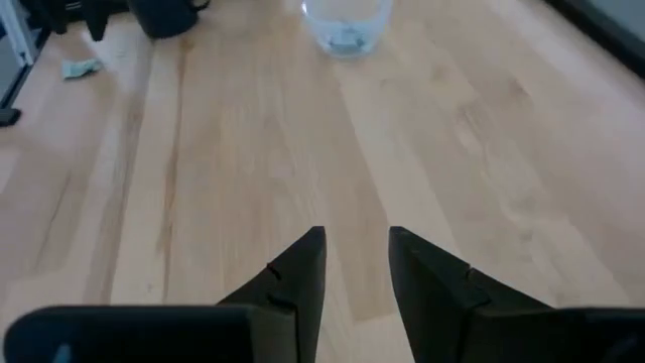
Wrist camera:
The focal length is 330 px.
(1) At what distance from the camera does pixel (x=469, y=116) appear?
Solution: Approx. 331 millimetres
(2) Could you estimate how far pixel (x=148, y=266) is from the camera?
Solution: Approx. 271 millimetres
(3) What is the depth value of pixel (x=146, y=119)?
Solution: Approx. 376 millimetres
(4) Distance of pixel (x=76, y=128) from the lens?
Solution: Approx. 380 millimetres
(5) So how far away from us is pixel (x=402, y=103) in this picture?
Solution: Approx. 350 millimetres
(6) distance camera pixel (x=69, y=75)
Solution: Approx. 439 millimetres
(7) If I'm looking through this camera, how far away is pixel (x=19, y=68)?
Solution: Approx. 470 millimetres
